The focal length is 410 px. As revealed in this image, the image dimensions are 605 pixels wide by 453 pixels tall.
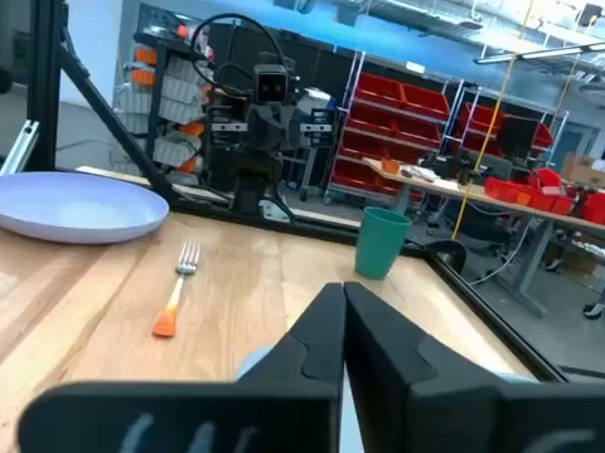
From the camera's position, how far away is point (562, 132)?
504.2cm

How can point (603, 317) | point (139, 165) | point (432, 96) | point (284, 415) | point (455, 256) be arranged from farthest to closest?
point (432, 96), point (603, 317), point (455, 256), point (139, 165), point (284, 415)

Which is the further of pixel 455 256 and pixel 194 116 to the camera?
pixel 194 116

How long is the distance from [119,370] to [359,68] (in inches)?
185.18

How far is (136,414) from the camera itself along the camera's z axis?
0.116ft

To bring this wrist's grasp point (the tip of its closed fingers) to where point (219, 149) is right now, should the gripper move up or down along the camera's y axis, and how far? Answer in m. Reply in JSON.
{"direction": "up", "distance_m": 0.137}

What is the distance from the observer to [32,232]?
0.483m

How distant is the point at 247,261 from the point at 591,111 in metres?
5.839

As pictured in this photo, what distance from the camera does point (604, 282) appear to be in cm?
366.3

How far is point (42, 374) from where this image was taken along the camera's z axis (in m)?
0.309

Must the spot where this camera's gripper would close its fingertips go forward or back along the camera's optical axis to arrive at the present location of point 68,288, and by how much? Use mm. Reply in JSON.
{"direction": "forward", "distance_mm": 315}

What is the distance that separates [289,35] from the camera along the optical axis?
4.559 meters

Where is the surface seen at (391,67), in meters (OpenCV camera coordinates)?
(1.036, -1.859, 4.750)

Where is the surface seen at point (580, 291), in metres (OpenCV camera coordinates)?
(2.602, 0.607, 3.794)

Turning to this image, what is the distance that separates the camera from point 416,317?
56.0 centimetres

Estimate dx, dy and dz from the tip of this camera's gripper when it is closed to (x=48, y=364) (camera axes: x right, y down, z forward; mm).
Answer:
(-212, 91, 211)

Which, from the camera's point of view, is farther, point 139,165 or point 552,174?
point 552,174

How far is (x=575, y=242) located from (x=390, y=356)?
440.5 cm

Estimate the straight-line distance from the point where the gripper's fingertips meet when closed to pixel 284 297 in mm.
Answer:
422

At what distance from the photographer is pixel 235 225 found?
0.737 meters

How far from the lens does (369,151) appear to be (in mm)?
4626

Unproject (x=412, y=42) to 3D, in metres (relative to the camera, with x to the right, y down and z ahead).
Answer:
(1.342, -2.248, 4.954)

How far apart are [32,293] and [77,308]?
2.04 inches

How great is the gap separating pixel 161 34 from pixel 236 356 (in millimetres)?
2609

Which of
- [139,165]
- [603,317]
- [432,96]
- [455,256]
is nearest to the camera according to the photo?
[139,165]

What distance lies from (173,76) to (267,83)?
2.243 metres

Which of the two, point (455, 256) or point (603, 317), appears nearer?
point (455, 256)
